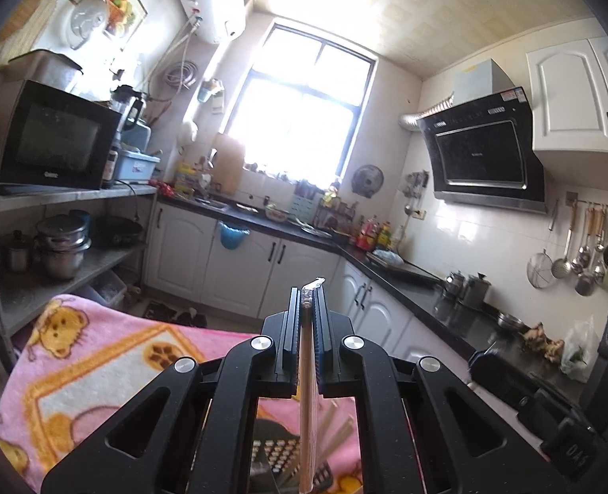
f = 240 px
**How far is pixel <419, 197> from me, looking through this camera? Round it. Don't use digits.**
One hundred eighty centimetres.

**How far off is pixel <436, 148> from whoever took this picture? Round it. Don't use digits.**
One hundred thirty-five centimetres.

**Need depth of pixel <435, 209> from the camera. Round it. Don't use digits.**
One hundred fifty-nine centimetres.

